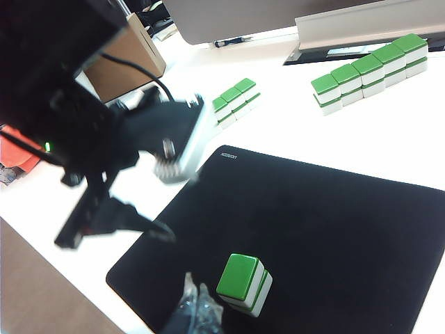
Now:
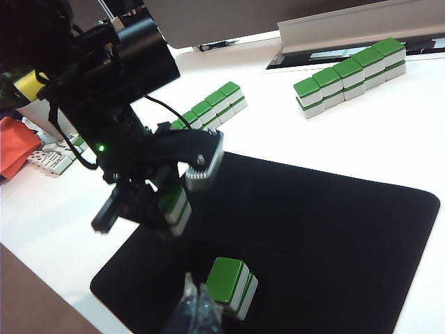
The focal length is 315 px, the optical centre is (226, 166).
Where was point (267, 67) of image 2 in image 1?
[283, 63]
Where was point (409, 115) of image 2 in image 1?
[430, 113]
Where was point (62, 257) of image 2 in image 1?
[79, 248]
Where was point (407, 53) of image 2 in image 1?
[430, 49]
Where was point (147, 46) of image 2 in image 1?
moved
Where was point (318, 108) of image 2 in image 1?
[336, 105]
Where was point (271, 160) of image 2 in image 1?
[287, 157]
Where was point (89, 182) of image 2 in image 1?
hidden
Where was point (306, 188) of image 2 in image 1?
[323, 187]
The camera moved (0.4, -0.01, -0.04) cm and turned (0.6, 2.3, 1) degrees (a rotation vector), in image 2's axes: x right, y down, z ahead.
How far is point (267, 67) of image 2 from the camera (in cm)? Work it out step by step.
Same point in image 1: (283, 63)
Lens distortion: small
Corrected for the turn = (283, 63) rotated by (-0.6, -2.3, -1) degrees = (268, 66)
Parallax in x = 268 - 267 = 1 px, too small to triangulate
Depth: about 69.3 cm
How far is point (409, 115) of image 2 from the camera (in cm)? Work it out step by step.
Same point in image 1: (430, 113)
Lens distortion: small
Corrected for the turn = (430, 113) rotated by (-0.6, -2.3, -1) degrees = (411, 114)
Parallax in x = 411 - 409 = 2 px, too small to triangulate
Depth: about 42.6 cm
